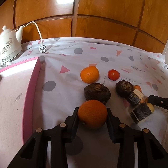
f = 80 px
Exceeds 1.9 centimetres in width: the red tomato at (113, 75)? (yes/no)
yes

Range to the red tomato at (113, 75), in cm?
19.1

